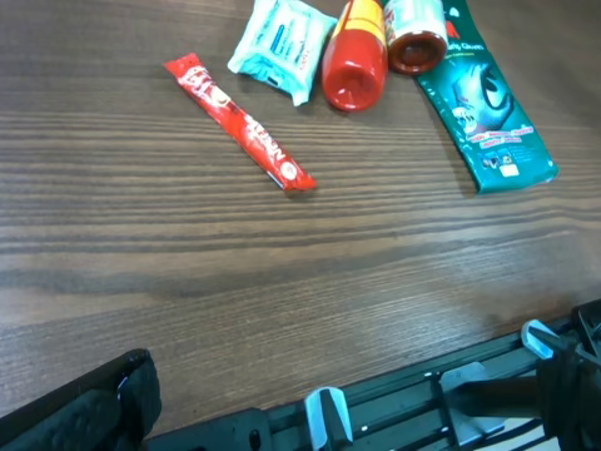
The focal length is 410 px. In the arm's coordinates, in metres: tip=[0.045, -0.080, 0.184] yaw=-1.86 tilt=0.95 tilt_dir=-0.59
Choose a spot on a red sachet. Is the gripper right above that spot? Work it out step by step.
Red sachet: pixel (246, 130)
Spot straight below the gripper: (233, 398)
Gap right in the image ≈ -0.018 m, ignoring height (the point only appears right of the landing spot because of the viewpoint)
Gap up in the image ≈ 0.199 m
Image right, in the arm's axes = (cos(yaw), sin(yaw)) = (cos(-1.86), sin(-1.86)) = (-0.285, -0.958)
Image up, in the arm's axes = (-sin(yaw), cos(yaw)) = (0.958, -0.285)
Move = gap right × image right + gap up × image up = -0.018 × (-0.285, -0.958) + 0.199 × (0.958, -0.285) = (0.196, -0.039) m
New position = tip + move = (0.045, -0.080) + (0.196, -0.039) = (0.241, -0.119) m
Length of the move = √(0.196² + (-0.039)²) = 0.200 m
Lined up (within 0.02 m)? 0.200 ≥ 0.02, so no
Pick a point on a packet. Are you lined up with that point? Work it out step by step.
Packet: pixel (279, 49)
Spot straight below the gripper: (233, 398)
Gap right in the image ≈ -0.001 m
Gap up in the image ≈ 0.279 m
Image right, in the arm's axes = (cos(yaw), sin(yaw)) = (cos(-1.86), sin(-1.86)) = (-0.285, -0.958)
Image up, in the arm's axes = (-sin(yaw), cos(yaw)) = (0.958, -0.285)
Move = gap right × image right + gap up × image up = -0.001 × (-0.285, -0.958) + 0.279 × (0.958, -0.285) = (0.268, -0.079) m
New position = tip + move = (0.045, -0.080) + (0.268, -0.079) = (0.313, -0.159) m
Length of the move = √(0.268² + (-0.079)²) = 0.279 m
Lined up (within 0.02 m)? 0.279 ≥ 0.02, so no
